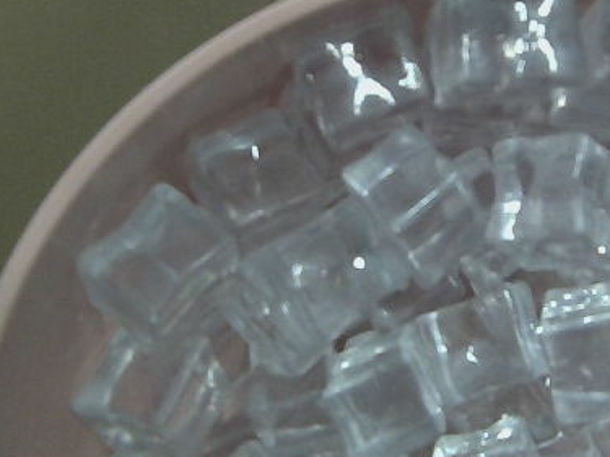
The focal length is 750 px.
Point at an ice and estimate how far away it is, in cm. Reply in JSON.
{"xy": [588, 335], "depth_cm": 16.7}
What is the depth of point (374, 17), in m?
0.13
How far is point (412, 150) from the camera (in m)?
0.15
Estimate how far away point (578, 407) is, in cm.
17.0
